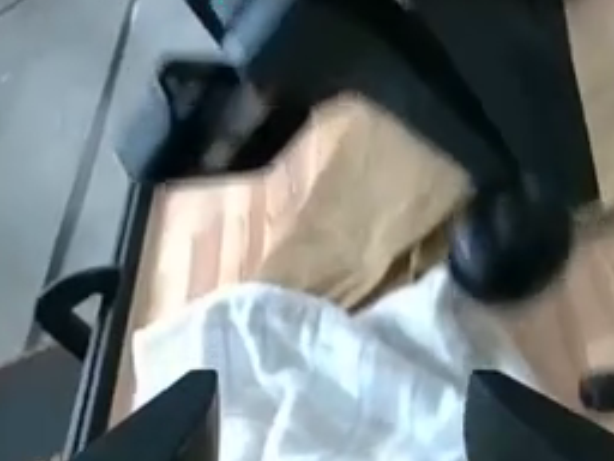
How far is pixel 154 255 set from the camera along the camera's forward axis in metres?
0.75

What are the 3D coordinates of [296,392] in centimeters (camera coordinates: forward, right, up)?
(47.0, -0.7, -9.9)

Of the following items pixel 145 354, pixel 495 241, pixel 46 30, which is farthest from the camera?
pixel 46 30

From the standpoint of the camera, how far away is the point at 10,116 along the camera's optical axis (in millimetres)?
4284

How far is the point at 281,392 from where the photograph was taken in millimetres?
478

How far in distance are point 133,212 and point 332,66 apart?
0.65 meters

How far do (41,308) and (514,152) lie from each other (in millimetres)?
643

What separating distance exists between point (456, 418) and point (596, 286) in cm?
11.9

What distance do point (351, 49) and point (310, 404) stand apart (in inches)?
12.73

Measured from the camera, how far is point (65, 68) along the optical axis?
14.007 ft

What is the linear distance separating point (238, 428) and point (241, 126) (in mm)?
286

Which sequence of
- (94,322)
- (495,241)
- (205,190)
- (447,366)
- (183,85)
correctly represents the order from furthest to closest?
1. (205,190)
2. (94,322)
3. (447,366)
4. (183,85)
5. (495,241)

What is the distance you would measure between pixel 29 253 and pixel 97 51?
1477 mm

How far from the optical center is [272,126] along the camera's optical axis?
240 mm

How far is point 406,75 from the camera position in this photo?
164mm

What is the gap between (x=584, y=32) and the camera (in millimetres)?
617

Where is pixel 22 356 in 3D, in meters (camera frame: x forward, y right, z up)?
(2.657, -0.993, -0.440)

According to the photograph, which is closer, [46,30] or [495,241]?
[495,241]

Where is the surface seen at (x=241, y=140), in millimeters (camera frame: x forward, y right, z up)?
(238, -20, 27)

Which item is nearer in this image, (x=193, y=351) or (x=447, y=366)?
(x=447, y=366)

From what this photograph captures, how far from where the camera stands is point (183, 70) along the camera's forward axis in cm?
22.0

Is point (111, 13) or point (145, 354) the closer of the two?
point (145, 354)

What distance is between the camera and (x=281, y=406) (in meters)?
0.47
